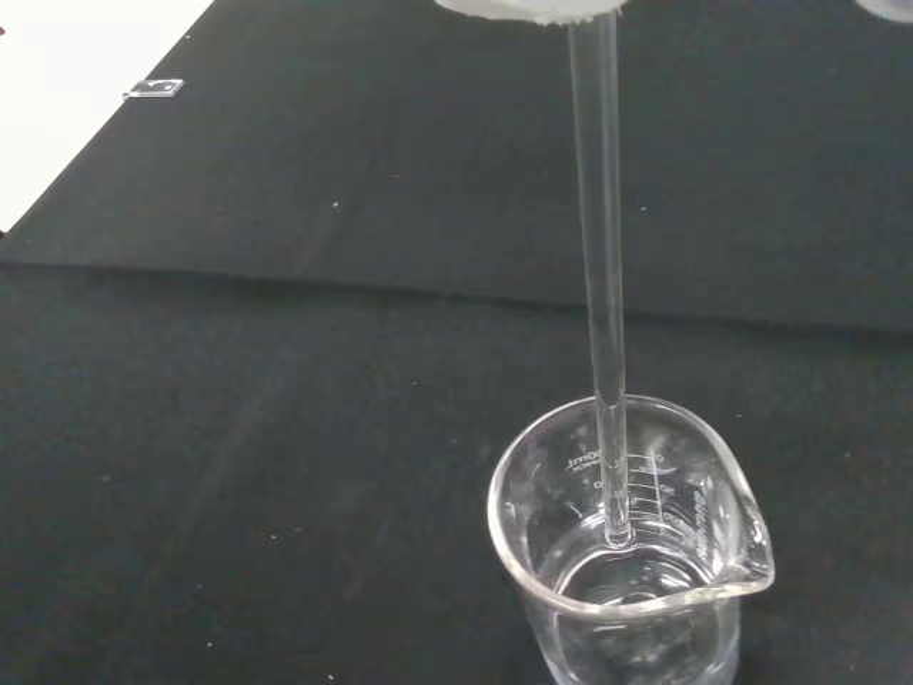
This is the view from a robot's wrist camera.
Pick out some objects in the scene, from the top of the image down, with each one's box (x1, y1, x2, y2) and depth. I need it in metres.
small clear plastic piece: [123, 78, 184, 100], 0.645 m
clear glass beaker: [488, 395, 775, 685], 0.204 m

